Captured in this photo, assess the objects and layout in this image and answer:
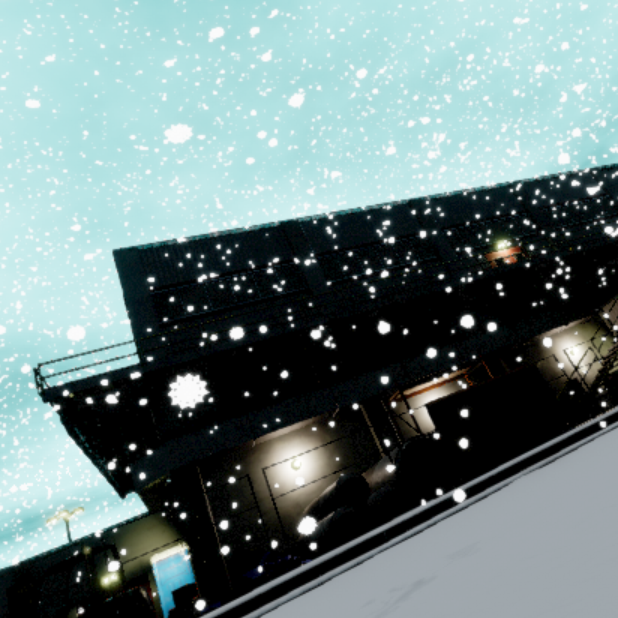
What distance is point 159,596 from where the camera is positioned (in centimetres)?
2192

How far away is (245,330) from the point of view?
22.1m

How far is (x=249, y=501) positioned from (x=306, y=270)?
35.5ft

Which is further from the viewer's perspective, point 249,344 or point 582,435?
point 249,344

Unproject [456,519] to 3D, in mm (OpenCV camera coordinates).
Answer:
(2092, 2942, 6638)

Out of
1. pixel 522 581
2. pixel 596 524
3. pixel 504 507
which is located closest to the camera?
pixel 522 581

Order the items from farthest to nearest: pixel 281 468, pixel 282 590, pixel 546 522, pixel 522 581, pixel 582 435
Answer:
1. pixel 281 468
2. pixel 582 435
3. pixel 282 590
4. pixel 546 522
5. pixel 522 581

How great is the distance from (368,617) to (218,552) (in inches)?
638

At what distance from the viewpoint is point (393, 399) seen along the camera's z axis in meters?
20.6

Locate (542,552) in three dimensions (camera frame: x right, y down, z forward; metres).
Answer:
(1.24, 1.28, 2.46)

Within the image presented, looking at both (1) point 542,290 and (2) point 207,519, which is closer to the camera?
(2) point 207,519

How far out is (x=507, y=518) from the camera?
170 inches

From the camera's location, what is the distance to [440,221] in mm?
27739

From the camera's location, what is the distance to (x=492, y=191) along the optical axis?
2996cm

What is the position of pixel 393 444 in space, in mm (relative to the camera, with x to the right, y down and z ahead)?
(3697, 5762, 20404)

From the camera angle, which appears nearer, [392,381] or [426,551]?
[426,551]

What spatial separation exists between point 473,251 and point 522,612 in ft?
89.2

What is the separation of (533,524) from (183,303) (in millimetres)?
20387

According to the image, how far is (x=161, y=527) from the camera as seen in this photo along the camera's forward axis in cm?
2502

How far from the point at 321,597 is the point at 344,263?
67.3 ft

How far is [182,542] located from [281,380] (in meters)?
10.4

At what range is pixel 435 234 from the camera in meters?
26.8

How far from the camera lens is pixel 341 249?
2534 cm
